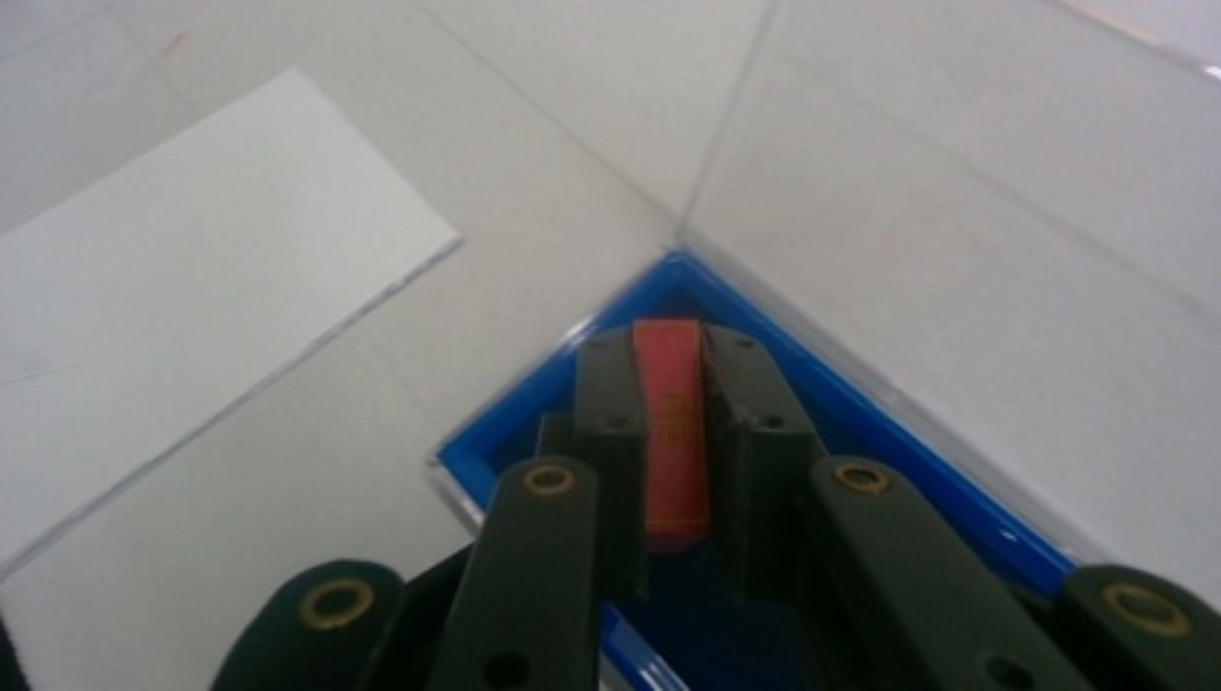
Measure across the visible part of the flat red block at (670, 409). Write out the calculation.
Physical size ~ 3.9 cm
Edges: (667, 321), (676, 549)
Size in the image = sqrt((676 - 667)**2 + (549 - 321)**2) = 228 px
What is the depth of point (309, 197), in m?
0.202
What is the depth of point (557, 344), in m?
0.175
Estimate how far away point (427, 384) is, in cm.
17.2
